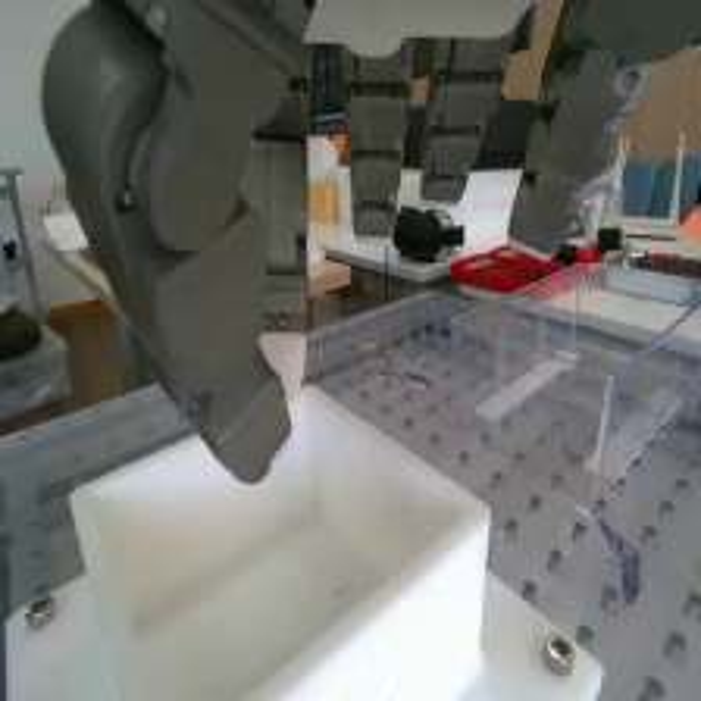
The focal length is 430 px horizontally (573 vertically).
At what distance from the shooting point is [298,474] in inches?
8.26

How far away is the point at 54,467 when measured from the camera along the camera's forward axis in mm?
285

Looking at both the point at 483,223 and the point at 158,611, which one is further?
the point at 483,223

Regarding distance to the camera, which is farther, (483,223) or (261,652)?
(483,223)

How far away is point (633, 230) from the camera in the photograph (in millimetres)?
1212

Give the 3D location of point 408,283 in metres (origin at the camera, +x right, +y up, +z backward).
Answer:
(0.121, 0.112, -0.972)

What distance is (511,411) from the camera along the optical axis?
300 mm

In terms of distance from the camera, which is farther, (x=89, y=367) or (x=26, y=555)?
(x=89, y=367)

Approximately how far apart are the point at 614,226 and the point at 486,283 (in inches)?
17.05

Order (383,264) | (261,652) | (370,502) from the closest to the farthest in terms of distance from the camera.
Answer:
(261,652) < (370,502) < (383,264)

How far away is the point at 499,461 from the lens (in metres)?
0.269

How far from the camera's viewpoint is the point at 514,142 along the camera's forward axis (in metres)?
1.249

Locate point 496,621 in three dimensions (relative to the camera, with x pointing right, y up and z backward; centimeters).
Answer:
(5.8, -8.4, -17.5)

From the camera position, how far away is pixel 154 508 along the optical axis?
0.569 feet

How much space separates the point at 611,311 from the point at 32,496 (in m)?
0.446

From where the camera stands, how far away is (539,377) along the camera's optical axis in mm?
297

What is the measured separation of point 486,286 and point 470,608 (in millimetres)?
728

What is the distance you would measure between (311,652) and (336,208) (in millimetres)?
1478

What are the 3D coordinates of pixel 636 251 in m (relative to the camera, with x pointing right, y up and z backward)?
(0.657, 0.171, -0.992)

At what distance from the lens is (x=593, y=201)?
1.061 m

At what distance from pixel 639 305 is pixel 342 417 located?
0.307m

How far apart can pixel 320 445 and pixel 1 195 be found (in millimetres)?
3134

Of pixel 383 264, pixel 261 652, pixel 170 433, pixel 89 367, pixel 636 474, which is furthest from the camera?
pixel 89 367
